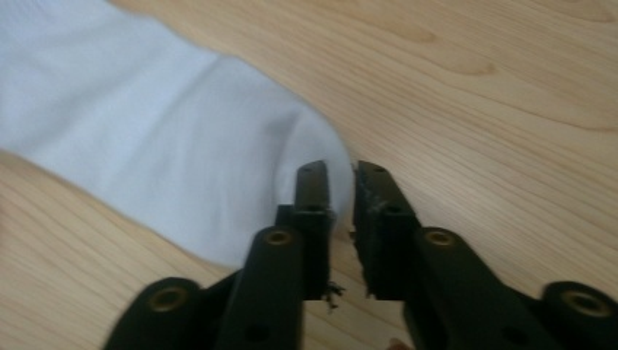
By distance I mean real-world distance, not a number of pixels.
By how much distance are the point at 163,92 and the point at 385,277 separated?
12.6 centimetres

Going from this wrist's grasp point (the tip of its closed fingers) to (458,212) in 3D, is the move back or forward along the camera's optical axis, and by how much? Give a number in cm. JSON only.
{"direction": "forward", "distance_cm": 2.7}

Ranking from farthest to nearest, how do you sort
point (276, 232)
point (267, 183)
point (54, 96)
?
1. point (54, 96)
2. point (267, 183)
3. point (276, 232)

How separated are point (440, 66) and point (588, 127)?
7.6 centimetres

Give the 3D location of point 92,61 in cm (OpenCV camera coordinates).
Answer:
(-10.1, -5.3, 14.7)

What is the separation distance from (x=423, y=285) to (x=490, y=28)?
15.6 centimetres

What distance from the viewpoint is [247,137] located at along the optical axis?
126 mm

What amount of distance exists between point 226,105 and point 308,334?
98 mm

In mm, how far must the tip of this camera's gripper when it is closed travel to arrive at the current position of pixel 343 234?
20

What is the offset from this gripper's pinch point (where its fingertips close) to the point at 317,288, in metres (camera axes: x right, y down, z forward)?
(-0.007, 0.022, -0.033)

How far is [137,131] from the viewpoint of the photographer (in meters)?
0.141

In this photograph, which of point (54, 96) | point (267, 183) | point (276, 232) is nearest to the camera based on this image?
point (276, 232)

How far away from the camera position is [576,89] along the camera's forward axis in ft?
0.515

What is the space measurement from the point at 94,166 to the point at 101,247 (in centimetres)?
3.5

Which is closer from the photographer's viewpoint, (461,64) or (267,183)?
(267,183)

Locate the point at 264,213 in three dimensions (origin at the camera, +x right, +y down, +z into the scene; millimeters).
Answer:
(-16, 14, 118)

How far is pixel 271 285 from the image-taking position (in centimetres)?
5.8

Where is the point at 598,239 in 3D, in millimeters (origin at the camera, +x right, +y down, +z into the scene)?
(128, 29, 139)

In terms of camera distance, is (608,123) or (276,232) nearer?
(276,232)

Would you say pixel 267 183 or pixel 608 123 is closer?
pixel 267 183

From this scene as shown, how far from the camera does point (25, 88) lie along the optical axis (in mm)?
143

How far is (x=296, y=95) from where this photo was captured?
0.148 metres

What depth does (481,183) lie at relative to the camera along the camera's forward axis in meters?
0.143

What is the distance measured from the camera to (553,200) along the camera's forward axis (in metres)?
0.143

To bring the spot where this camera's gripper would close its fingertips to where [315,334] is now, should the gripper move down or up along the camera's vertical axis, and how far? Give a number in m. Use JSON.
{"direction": "down", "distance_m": 0.057}

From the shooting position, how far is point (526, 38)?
0.534 ft

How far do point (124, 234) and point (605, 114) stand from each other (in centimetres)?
22.9
